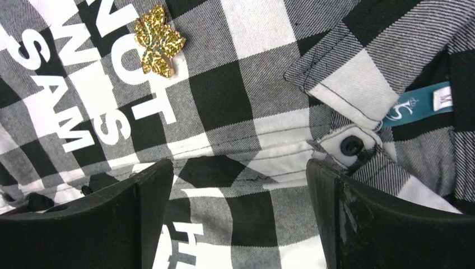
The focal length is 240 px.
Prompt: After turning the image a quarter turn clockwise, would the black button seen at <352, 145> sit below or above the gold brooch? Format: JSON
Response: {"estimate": "below"}

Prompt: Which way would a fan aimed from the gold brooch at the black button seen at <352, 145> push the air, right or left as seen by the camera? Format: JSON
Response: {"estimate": "right"}

